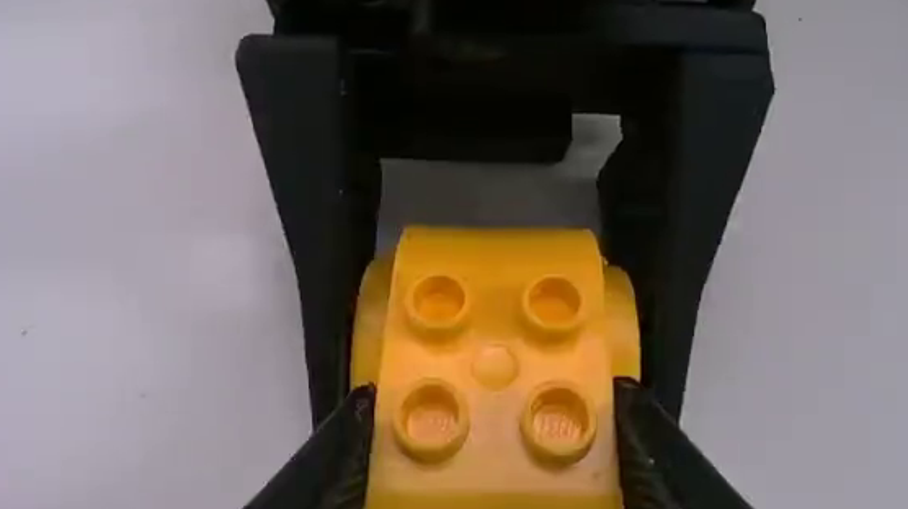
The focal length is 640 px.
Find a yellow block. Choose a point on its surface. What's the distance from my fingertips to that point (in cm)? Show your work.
Where the fingertips would meet: pixel (495, 416), depth ≈ 9.5 cm
Yellow block: pixel (495, 335), depth ≈ 9.0 cm
Ahead = object depth - fingertip depth = 9.0 - 9.5 = -0.5 cm
Right of the fingertips ≈ 0.0 cm
Down from the fingertips ≈ -1.3 cm
Distance = sqrt(ahead^2 + right^2 + down^2) = sqrt((-0.5)^2 + 0.0^2 + (-1.3)^2) = 1.4 cm
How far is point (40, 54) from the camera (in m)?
0.21
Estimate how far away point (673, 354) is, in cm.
11.7
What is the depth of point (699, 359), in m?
0.15
